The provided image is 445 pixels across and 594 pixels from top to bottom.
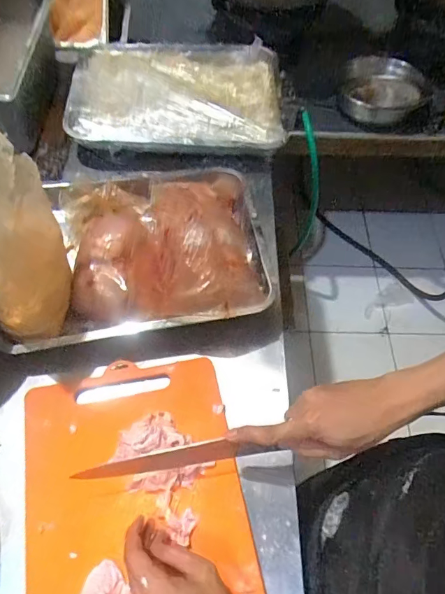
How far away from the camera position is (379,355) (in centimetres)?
152.3

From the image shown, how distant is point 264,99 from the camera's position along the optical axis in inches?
32.28

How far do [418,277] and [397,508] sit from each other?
1504mm

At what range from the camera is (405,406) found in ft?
1.36

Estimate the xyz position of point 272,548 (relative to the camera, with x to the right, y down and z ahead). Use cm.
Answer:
(5.8, 29.0, 46.6)

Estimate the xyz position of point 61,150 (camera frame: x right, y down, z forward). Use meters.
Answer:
(-0.295, -0.266, 0.777)

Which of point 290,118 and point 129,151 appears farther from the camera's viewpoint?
point 290,118

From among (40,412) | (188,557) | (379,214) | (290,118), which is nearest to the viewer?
(188,557)

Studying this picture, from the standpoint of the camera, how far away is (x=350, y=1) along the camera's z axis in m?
1.30

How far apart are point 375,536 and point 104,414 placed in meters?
0.34

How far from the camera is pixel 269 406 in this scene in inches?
21.34

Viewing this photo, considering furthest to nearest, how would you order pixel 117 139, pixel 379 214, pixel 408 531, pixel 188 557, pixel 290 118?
1. pixel 379 214
2. pixel 290 118
3. pixel 117 139
4. pixel 188 557
5. pixel 408 531

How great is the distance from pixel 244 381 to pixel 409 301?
1.30 metres

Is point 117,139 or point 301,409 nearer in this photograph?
point 301,409

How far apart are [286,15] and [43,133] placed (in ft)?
2.66

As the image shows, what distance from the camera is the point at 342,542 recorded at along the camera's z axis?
42.4 cm

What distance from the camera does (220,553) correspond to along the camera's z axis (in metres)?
0.45

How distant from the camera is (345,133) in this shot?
1.13 m

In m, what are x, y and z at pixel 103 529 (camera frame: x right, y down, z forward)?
(-0.136, 0.264, 0.459)

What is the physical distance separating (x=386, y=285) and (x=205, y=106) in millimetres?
1191

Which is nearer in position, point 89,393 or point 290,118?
point 89,393

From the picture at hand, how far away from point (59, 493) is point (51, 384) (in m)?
0.14

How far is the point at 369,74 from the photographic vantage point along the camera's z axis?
1.31 m
